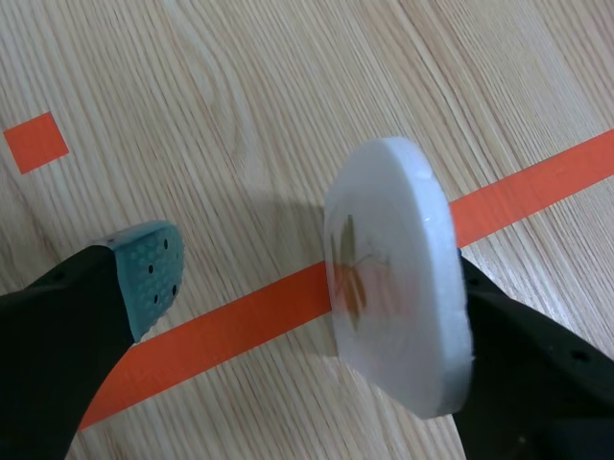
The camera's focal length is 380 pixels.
[request] How much further from the camera does the point at <377, 49> appear to be than the point at <35, 325>?
Options: 3.8 cm | 17.5 cm | 10.5 cm | 6.3 cm
[reply] 10.5 cm
[request] Give the depth of the white leaf plaque at <393, 288> relative to the camera.
Options: 4.7 cm | 8.7 cm
[reply] 8.7 cm
[request] Quick one: depth of the point at <428, 329>?
Options: 13.4 cm | 4.2 cm | 2.3 cm | 7.5 cm
[reply] 7.5 cm
[request] Which object has the greater depth, the point at <16, 79> or the point at <4, 347>?
Options: the point at <16, 79> | the point at <4, 347>
[reply] the point at <16, 79>
